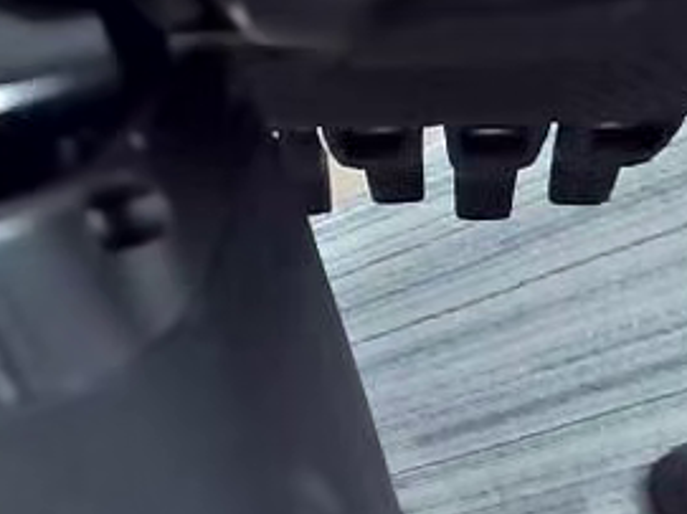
Is the distance from the camera to the spot at (x=135, y=158) smaller than the distance from the camera to the spot at (x=619, y=320)? True or false? true
Is the distance from the camera to the spot at (x=500, y=236) smaller than the distance from the camera to the spot at (x=36, y=267)? True or false? false
i need the depth for the spot at (x=389, y=411) about 62.8 cm
More than 130 cm between the camera and the spot at (x=581, y=429)? True or false? false
What is the true 3D distance from the spot at (x=619, y=320) to the spot at (x=536, y=411)? about 9.4 cm
